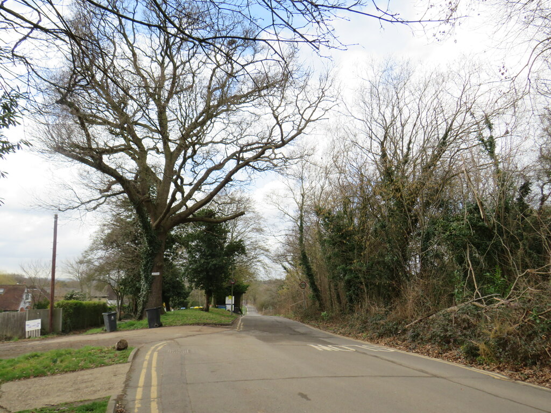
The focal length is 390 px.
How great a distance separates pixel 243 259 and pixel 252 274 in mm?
10757

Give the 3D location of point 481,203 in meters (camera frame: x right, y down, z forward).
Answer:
(7.18, -0.12, 13.77)

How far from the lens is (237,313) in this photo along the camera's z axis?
56.4 meters

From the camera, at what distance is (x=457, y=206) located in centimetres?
1584

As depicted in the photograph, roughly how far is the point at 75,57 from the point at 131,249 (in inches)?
1070

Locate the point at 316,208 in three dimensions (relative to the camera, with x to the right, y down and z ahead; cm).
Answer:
(243, 14, 2330)

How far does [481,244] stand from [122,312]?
40490 mm

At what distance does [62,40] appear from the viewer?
17.7ft

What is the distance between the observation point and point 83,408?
602 centimetres

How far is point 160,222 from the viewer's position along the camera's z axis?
903 inches

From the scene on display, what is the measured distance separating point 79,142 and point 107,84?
8760 mm

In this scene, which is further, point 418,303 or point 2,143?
point 418,303

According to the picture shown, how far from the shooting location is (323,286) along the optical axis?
29375 mm

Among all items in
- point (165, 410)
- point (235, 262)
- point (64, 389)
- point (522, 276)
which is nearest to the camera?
point (165, 410)

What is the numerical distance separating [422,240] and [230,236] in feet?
96.2

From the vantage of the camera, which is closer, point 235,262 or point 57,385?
point 57,385

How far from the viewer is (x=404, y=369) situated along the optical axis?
9.05 meters

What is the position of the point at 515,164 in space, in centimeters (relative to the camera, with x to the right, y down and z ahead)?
(851, -148, 1398)

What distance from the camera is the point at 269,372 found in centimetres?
830

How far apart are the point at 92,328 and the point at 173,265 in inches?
377

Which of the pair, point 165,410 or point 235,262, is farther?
point 235,262

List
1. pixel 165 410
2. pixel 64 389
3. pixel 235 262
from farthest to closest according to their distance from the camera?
1. pixel 235 262
2. pixel 64 389
3. pixel 165 410

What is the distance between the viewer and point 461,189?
15039 millimetres
